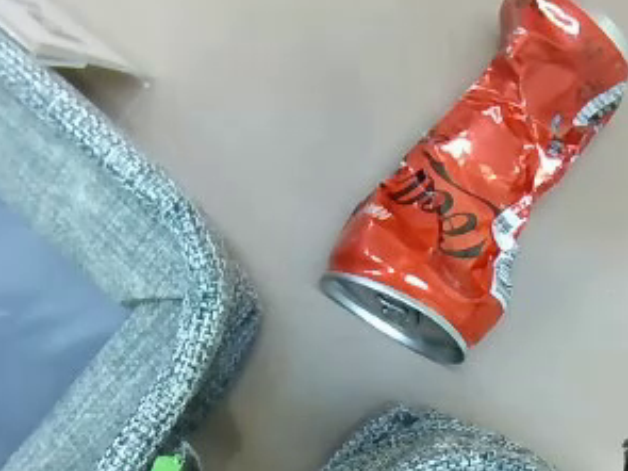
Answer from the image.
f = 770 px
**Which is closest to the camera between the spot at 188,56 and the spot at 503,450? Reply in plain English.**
The spot at 188,56 and the spot at 503,450 differ in depth, and the closer of them is the spot at 503,450.

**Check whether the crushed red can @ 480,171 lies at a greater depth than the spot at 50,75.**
Yes

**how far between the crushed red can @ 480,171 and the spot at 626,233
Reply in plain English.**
Taking depth into account, the crushed red can @ 480,171 and the spot at 626,233 are 7.4 cm apart.

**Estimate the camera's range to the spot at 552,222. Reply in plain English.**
The spot at 552,222 is at a depth of 26.8 cm.

